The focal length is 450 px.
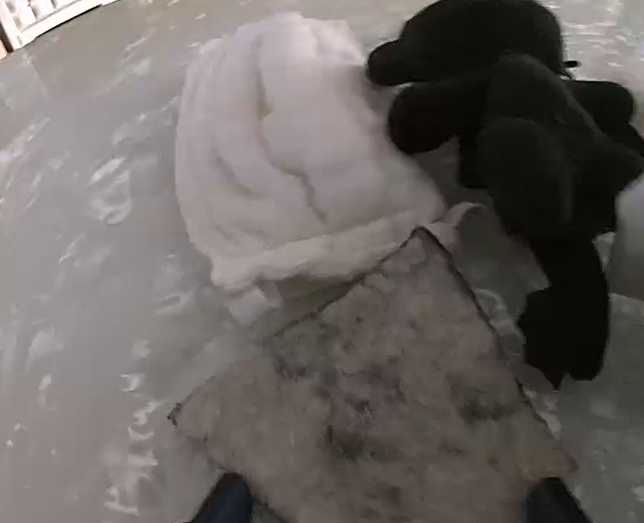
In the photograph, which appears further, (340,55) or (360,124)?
(340,55)

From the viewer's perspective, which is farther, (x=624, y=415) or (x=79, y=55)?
(x=79, y=55)

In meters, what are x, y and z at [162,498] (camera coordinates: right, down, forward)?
(-0.051, 0.067, 0.116)

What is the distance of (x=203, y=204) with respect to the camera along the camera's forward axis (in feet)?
0.51

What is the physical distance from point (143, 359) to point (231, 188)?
2.53 inches

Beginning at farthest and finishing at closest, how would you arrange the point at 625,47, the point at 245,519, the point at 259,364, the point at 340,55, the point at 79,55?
the point at 79,55 → the point at 625,47 → the point at 340,55 → the point at 259,364 → the point at 245,519

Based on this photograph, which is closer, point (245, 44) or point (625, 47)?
point (245, 44)

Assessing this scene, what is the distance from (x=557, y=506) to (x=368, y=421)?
2.03 inches

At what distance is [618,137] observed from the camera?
0.463 feet

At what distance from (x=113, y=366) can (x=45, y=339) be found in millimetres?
37

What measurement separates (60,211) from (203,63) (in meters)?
0.09

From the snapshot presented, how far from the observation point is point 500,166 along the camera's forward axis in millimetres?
114

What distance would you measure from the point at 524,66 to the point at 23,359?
0.21 metres

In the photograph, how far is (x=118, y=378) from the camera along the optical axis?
13.8 centimetres

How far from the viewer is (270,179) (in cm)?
14.7

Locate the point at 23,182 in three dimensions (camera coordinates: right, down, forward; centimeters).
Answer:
(-15.8, -5.0, 19.9)

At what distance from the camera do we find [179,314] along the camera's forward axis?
148 mm

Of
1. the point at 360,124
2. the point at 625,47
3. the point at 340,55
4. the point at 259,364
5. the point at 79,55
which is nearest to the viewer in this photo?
the point at 259,364

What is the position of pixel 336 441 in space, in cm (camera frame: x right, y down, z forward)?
(0.3, 4.5, 10.7)

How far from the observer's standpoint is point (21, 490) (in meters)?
0.12

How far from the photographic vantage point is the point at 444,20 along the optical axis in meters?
0.15

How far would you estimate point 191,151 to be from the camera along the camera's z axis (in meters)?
0.17
